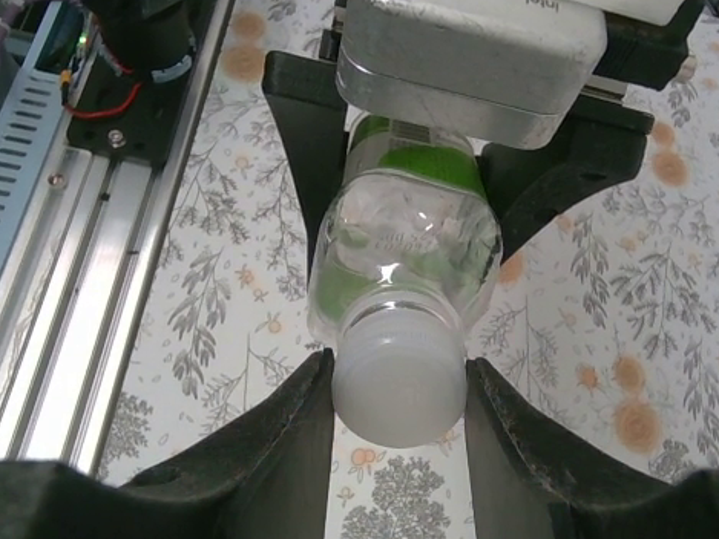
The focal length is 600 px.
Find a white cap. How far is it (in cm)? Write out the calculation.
Location: (399, 375)
Opposite edges: (399, 308), (399, 447)
Size in pixels = 447 - 308 = 139 px
True size ≈ 3.5 cm
Distance from the camera = focal length * true size / size in pixels = 600 * 3.5 / 139 = 15.1 cm
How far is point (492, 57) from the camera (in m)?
0.097
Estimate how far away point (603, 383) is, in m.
0.482
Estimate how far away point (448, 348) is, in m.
0.140
